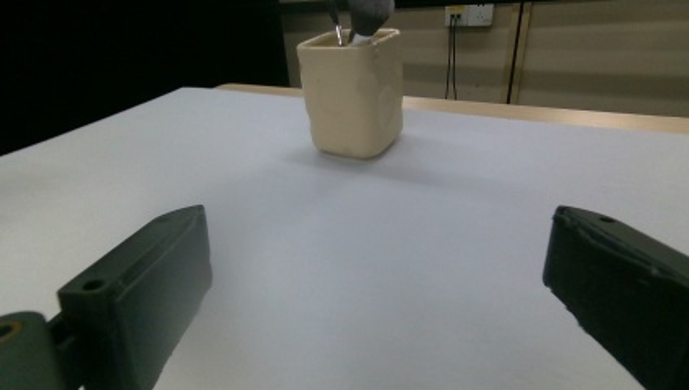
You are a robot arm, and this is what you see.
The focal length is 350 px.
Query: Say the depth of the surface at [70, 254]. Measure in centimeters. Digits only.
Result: 27.8
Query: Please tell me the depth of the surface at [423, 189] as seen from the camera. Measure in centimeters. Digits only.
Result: 29.8
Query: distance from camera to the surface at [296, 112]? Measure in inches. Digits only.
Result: 19.3
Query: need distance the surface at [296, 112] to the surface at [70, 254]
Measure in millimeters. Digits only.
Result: 307
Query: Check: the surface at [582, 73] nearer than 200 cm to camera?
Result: Yes
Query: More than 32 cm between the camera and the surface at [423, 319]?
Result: No
